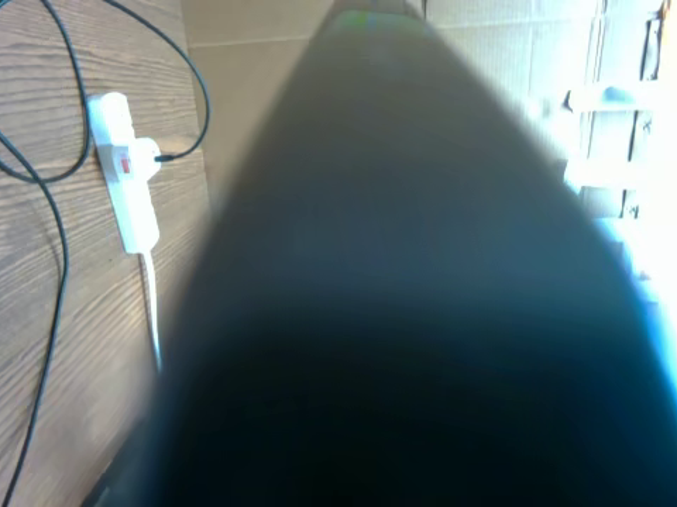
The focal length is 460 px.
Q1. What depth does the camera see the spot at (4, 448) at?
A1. roughly 40.2 centimetres

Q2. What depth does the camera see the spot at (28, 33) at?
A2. roughly 45.0 centimetres

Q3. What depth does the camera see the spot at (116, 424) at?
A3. roughly 57.7 centimetres

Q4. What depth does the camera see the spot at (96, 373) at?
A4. roughly 54.0 centimetres

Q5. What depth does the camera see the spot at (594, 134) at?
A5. roughly 86.6 centimetres

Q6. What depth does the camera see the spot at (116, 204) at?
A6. roughly 58.9 centimetres

